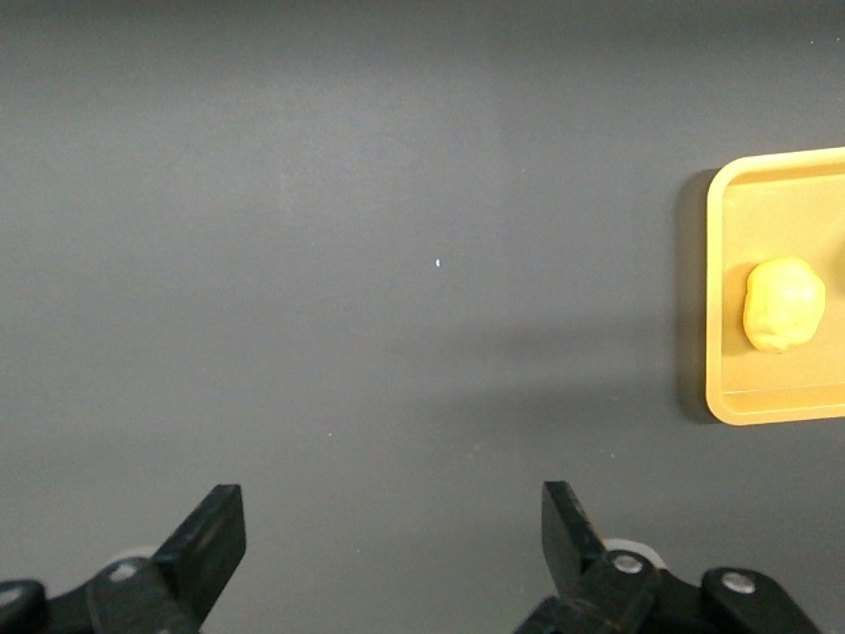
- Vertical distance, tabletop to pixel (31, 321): 0 millimeters
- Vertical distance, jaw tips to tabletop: 373 millimeters
